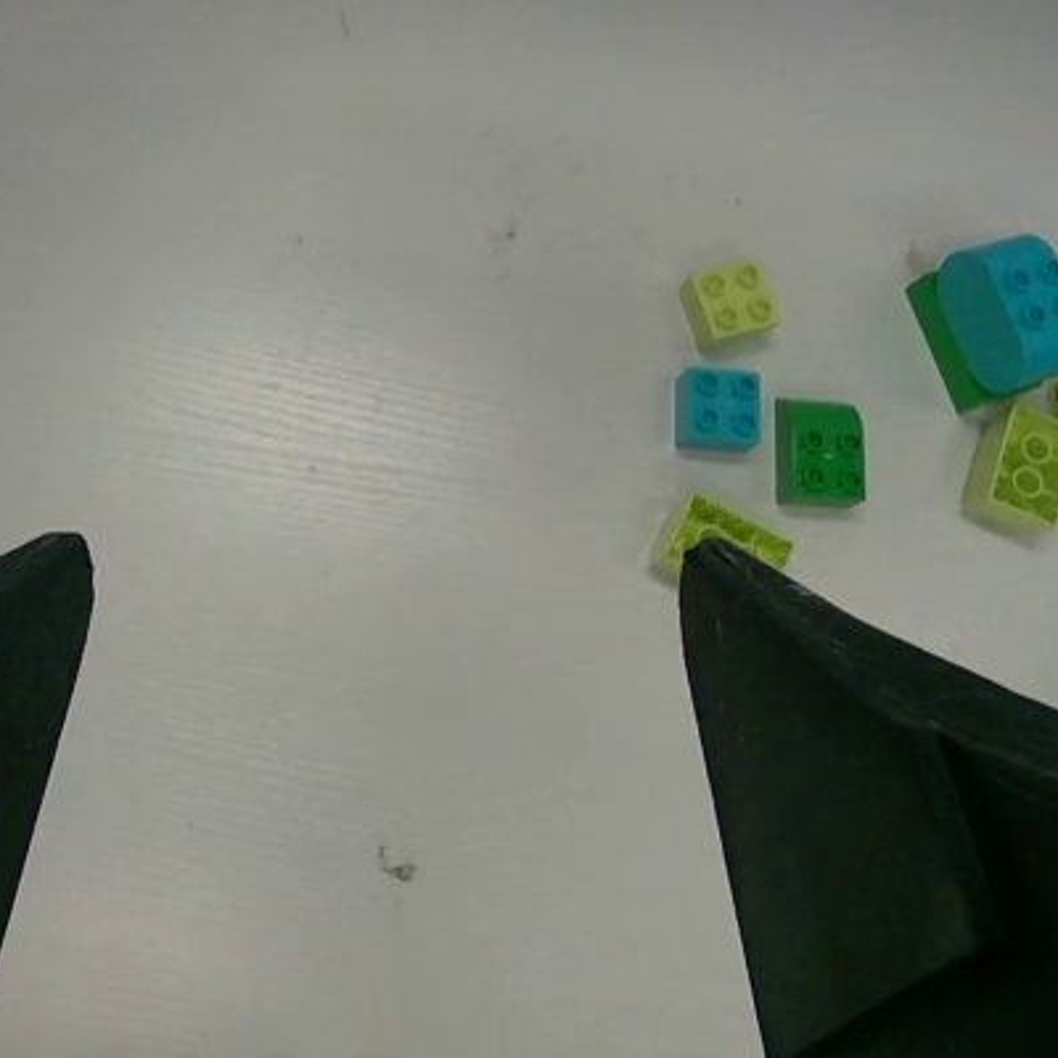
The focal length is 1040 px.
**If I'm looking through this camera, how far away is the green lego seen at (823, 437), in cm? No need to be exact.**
~43 centimeters

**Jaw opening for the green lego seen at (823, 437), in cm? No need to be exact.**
~3 centimeters

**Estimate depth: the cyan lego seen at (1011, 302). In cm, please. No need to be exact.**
~41 centimeters

